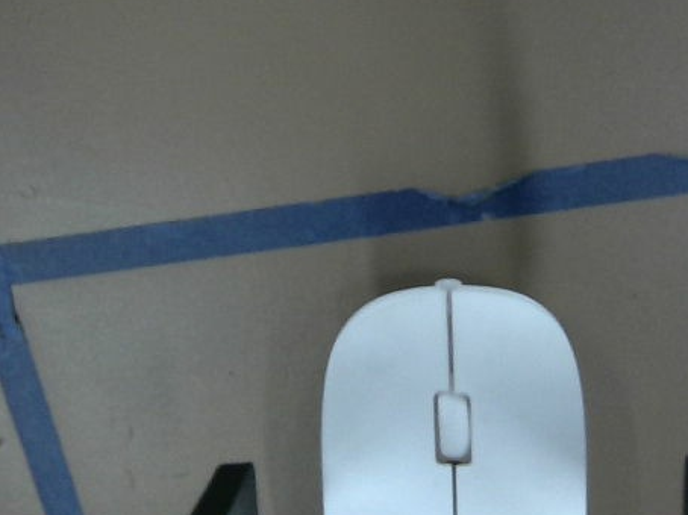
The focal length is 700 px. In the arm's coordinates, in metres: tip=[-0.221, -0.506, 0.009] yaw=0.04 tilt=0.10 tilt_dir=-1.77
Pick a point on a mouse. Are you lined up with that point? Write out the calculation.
Mouse: pixel (452, 426)
Going straight down, the gripper lands at: (465, 474)
Offset right in the image ≈ -0.002 m
Offset up in the image ≈ 0.016 m
Image right, in the arm's axes = (cos(yaw), sin(yaw)) = (cos(0.04), sin(0.04)) = (0.999, 0.040)
Image up, in the arm's axes = (-sin(yaw), cos(yaw)) = (-0.040, 0.999)
Move = offset right × image right + offset up × image up = -0.002 × (0.999, 0.040) + 0.016 × (-0.040, 0.999) = (-0.003, 0.016) m
Goal = tip + move = (-0.221, -0.506) + (-0.003, 0.016) = (-0.224, -0.490) m
Length of the move = √((-0.003)² + 0.016²) = 0.016 m
Lined up (within 0.02 m)? 0.016 < 0.02, so yes
